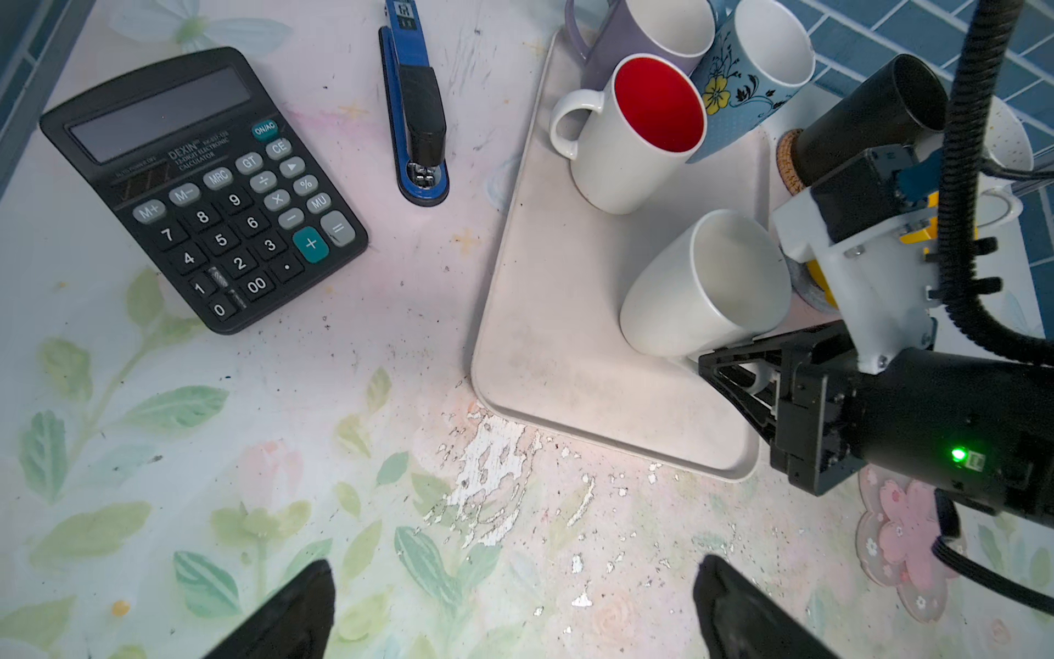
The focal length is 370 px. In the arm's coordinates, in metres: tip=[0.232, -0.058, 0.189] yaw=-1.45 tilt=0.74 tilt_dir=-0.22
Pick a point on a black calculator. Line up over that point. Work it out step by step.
Black calculator: at (199, 188)
Where the gripper would land: (434, 496)
Gap right in the image: about -0.161 m
Gap up in the image: about 0.187 m
Image right, in the arm's axes = (cos(yaw), sin(yaw)) = (cos(-1.45), sin(-1.45)) = (0.121, -0.993)
Image up, in the arm's axes = (-sin(yaw), cos(yaw)) = (0.993, 0.121)
Move = gap right * image right + gap up * image up = -0.161 * (0.121, -0.993) + 0.187 * (0.993, 0.121) = (0.166, 0.183) m
Target = tip + move = (0.232, -0.058) + (0.166, 0.183) = (0.398, 0.125) m
Length of the move = sqrt(0.166^2 + 0.183^2) = 0.247 m
Lined up already (within 0.02 m)? 0.247 >= 0.02, so no
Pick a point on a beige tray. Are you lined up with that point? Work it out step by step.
Beige tray: at (559, 366)
Where the gripper would land: (434, 496)
Gap right in the image: about 0.097 m
Gap up in the image: about 0.092 m
Image right, in the arm's axes = (cos(yaw), sin(yaw)) = (cos(-1.45), sin(-1.45)) = (0.121, -0.993)
Image up, in the arm's axes = (-sin(yaw), cos(yaw)) = (0.993, 0.121)
Move = gap right * image right + gap up * image up = 0.097 * (0.121, -0.993) + 0.092 * (0.993, 0.121) = (0.103, -0.085) m
Target = tip + move = (0.232, -0.058) + (0.103, -0.085) = (0.335, -0.143) m
Length of the move = sqrt(0.103^2 + (-0.085)^2) = 0.134 m
Lined up (within 0.02 m)? 0.134 >= 0.02, so no
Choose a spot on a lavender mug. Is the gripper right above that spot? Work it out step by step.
Lavender mug: at (622, 34)
Where the gripper would land: (434, 496)
Gap right in the image: about 0.127 m
Gap up in the image: about 0.333 m
Image right, in the arm's axes = (cos(yaw), sin(yaw)) = (cos(-1.45), sin(-1.45)) = (0.121, -0.993)
Image up, in the arm's axes = (-sin(yaw), cos(yaw)) = (0.993, 0.121)
Move = gap right * image right + gap up * image up = 0.127 * (0.121, -0.993) + 0.333 * (0.993, 0.121) = (0.346, -0.086) m
Target = tip + move = (0.232, -0.058) + (0.346, -0.086) = (0.578, -0.144) m
Length of the move = sqrt(0.346^2 + (-0.086)^2) = 0.357 m
Lined up (within 0.02 m)? 0.357 >= 0.02, so no
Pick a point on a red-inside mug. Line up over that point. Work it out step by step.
Red-inside mug: at (633, 143)
Where the gripper would land: (434, 496)
Gap right in the image: about 0.126 m
Gap up in the image: about 0.235 m
Image right, in the arm's axes = (cos(yaw), sin(yaw)) = (cos(-1.45), sin(-1.45)) = (0.121, -0.993)
Image up, in the arm's axes = (-sin(yaw), cos(yaw)) = (0.993, 0.121)
Move = gap right * image right + gap up * image up = 0.126 * (0.121, -0.993) + 0.235 * (0.993, 0.121) = (0.249, -0.097) m
Target = tip + move = (0.232, -0.058) + (0.249, -0.097) = (0.481, -0.155) m
Length of the move = sqrt(0.249^2 + (-0.097)^2) = 0.267 m
Lined up already (within 0.02 m)? 0.267 >= 0.02, so no
